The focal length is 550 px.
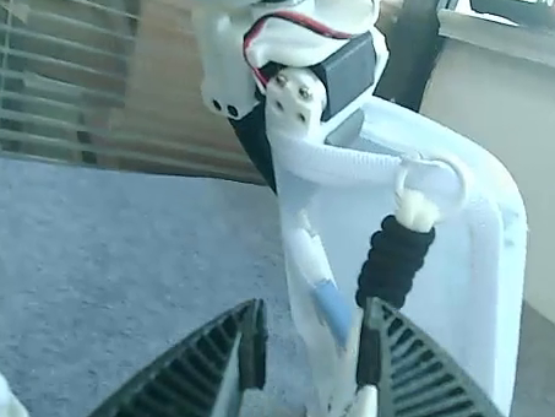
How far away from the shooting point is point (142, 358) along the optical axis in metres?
0.358

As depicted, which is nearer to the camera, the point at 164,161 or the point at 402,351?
the point at 402,351

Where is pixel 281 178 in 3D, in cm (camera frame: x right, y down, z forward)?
(0.2, -1.3, 23.0)

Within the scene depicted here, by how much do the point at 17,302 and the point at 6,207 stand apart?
5.78 inches

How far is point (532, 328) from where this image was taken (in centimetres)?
53.6

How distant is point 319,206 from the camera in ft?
0.764

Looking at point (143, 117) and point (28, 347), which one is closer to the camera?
point (28, 347)

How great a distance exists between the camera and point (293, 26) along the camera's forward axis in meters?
0.176

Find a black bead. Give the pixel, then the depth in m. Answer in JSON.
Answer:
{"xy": [393, 260], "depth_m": 0.170}

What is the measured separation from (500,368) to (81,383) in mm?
238

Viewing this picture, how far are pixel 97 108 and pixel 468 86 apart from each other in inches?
18.09

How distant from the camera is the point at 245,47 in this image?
185mm

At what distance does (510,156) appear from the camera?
63.2 cm

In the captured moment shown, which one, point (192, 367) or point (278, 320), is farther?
point (278, 320)

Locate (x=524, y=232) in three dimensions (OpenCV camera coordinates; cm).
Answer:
(7.9, 0.8, 17.4)

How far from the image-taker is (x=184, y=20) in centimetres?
65.9

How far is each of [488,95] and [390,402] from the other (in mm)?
647

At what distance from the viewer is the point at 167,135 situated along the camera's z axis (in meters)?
0.706
